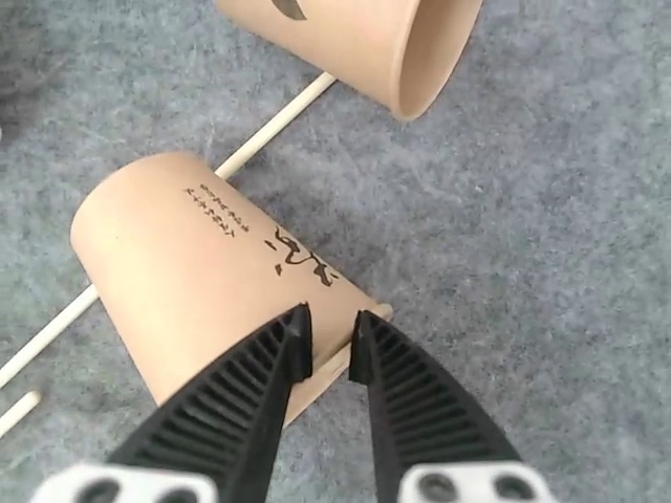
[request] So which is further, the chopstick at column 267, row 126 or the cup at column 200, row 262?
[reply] The chopstick.
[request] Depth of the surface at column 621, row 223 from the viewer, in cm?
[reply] 16.8 cm.
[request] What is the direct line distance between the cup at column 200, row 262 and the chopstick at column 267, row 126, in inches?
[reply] 2.9 in.
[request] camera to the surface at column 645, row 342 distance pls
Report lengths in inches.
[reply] 6.4 in.
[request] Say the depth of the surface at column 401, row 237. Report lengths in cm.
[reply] 17.5 cm.
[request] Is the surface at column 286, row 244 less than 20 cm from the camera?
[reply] Yes.
